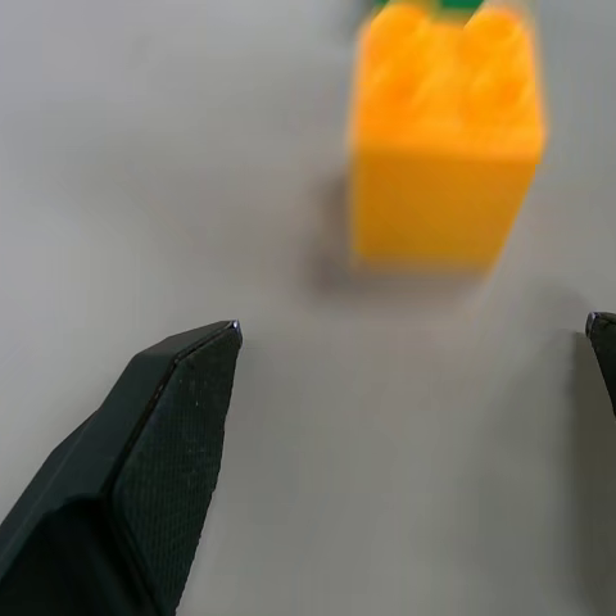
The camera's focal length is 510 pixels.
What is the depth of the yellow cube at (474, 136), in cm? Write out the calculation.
True span ≈ 3.4 cm
Opposite edges: (350, 136), (544, 136)
Span in the image = 544 − 350 = 194 px
Distance = focal length × true span / span in the image = 510 × 3.4 / 194 = 8.9 cm
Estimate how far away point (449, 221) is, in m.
0.10
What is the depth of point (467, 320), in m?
0.11
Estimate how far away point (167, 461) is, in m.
0.07
